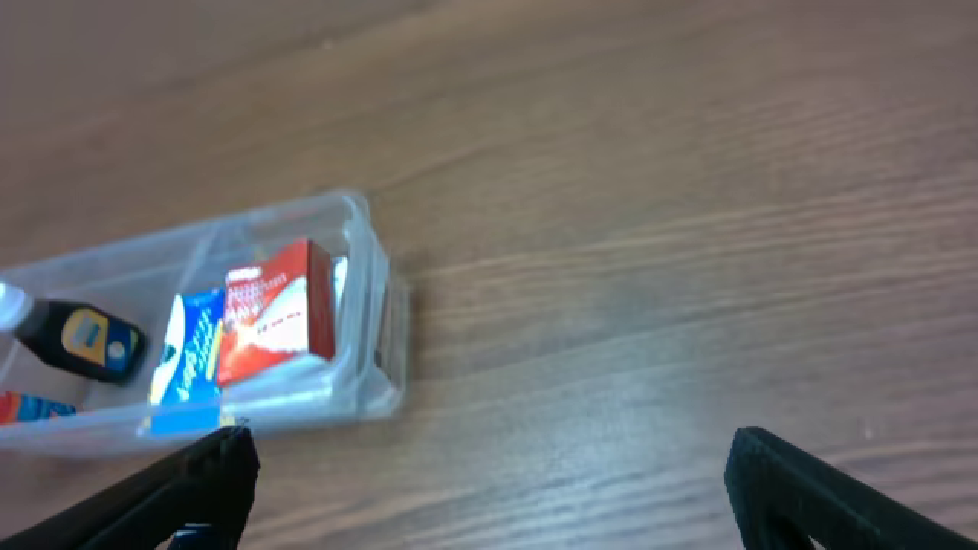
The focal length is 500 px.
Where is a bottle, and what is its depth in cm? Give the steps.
Location: (83, 341)
Endpoints: (56, 367), (77, 303)
Apparent size = √((77 - 56)² + (367 - 303)²) = 67 px
Real size ≈ 5.2 cm
Depth = focal length × real size / apparent size = 500 × 5.2 / 67 = 38.8 cm
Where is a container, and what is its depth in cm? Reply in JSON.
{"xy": [127, 275], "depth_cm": 39.0}
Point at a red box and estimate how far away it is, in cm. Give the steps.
Location: (277, 329)
Endpoints: (225, 313), (332, 309)
Apparent size = √((332 - 225)² + (313 - 309)²) = 107 px
Real size ≈ 7.2 cm
Depth = focal length × real size / apparent size = 500 × 7.2 / 107 = 33.6 cm
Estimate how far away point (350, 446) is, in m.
0.343
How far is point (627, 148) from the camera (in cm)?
40.8
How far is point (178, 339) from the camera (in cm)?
37.7
